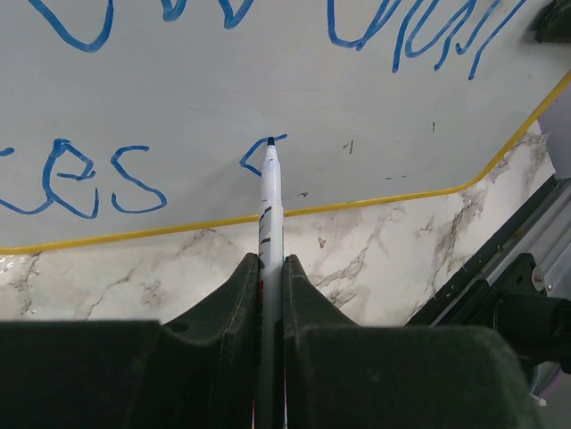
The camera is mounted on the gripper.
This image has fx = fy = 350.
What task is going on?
Writing on a whiteboard

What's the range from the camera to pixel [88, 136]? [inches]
5.0

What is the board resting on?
It is on a white surface with a marble-like pattern.

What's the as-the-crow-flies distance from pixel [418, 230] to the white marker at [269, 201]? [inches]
9.3

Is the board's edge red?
No, the board's edge is yellow.

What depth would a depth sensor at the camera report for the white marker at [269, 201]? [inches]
5.6

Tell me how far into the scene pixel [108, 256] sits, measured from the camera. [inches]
7.9

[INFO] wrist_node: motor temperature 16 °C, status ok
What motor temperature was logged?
The logged motor temperature was 16 °C.

